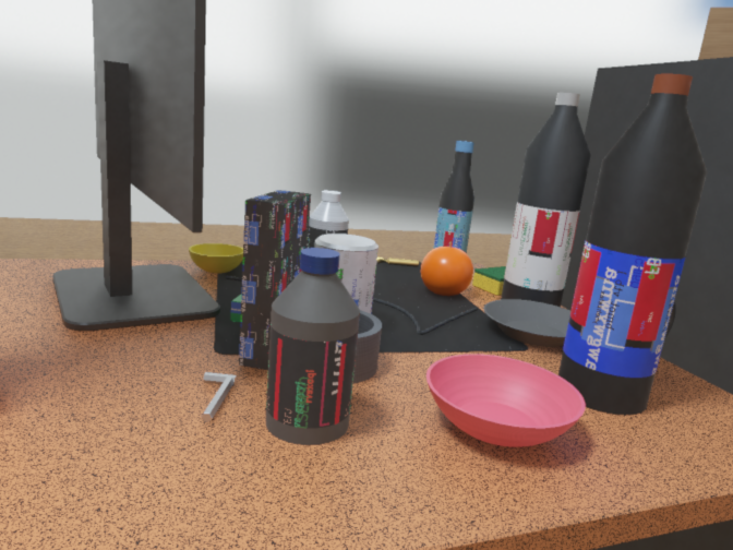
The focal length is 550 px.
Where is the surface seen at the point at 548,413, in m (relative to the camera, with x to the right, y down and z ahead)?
(0.162, 0.123, 0.485)

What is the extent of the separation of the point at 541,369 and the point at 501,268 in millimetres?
431

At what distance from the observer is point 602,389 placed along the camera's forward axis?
51.9 cm

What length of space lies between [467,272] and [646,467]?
413 millimetres

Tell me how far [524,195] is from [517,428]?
447 mm

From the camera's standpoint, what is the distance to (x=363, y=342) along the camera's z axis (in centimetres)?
52.3

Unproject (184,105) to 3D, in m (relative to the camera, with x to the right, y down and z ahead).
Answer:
(-0.142, -0.133, 0.432)

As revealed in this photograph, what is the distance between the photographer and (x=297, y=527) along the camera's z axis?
33.9 cm

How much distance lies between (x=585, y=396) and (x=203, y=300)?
45.4 cm

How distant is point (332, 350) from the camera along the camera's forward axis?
1.339ft

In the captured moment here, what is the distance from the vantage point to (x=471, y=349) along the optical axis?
2.109 ft

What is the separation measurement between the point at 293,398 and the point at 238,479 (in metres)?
0.069

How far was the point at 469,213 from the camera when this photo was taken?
0.950 meters

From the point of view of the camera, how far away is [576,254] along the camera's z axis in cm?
111.0

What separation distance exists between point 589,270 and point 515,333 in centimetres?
17.3

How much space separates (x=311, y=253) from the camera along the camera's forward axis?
1.355 feet

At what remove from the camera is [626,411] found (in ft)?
1.710

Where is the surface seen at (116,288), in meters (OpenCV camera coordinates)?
(-0.304, 0.017, 0.670)
